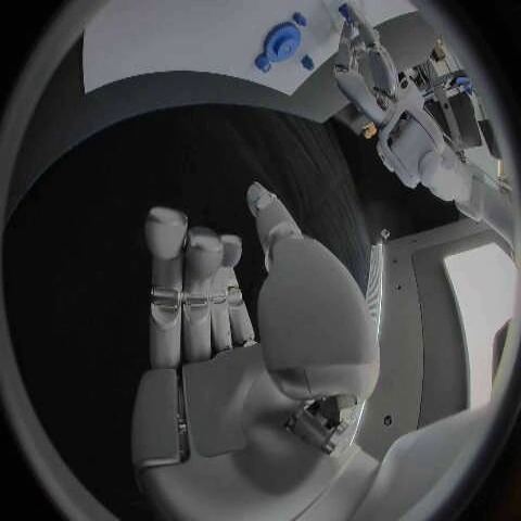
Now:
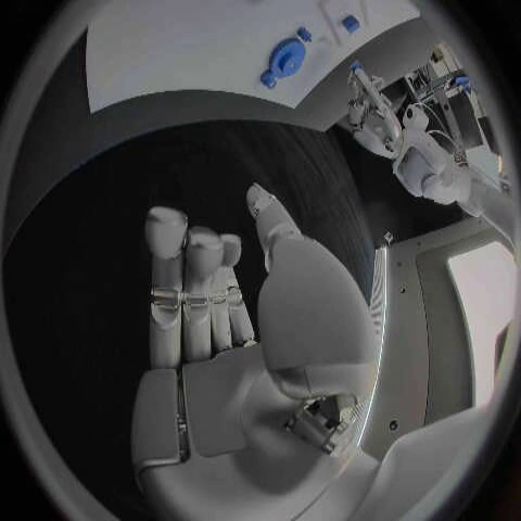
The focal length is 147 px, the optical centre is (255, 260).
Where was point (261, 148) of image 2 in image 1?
[258, 138]
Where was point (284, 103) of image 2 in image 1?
[280, 90]
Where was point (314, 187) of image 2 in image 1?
[311, 180]
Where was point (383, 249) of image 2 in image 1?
[380, 245]
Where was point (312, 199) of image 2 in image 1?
[308, 191]
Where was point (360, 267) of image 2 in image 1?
[356, 263]
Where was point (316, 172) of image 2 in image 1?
[313, 165]
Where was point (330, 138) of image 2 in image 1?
[327, 130]
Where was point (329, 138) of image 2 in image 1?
[326, 130]
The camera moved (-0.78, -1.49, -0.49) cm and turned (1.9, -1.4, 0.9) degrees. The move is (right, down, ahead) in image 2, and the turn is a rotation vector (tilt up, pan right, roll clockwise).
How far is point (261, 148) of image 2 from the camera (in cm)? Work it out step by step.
In image 1: (258, 138)
Lens distortion: too large to triangulate
Estimated depth ~ 82.8 cm
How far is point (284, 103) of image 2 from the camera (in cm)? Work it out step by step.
In image 1: (280, 90)
Lens distortion: too large to triangulate
Estimated depth ~ 26.6 cm
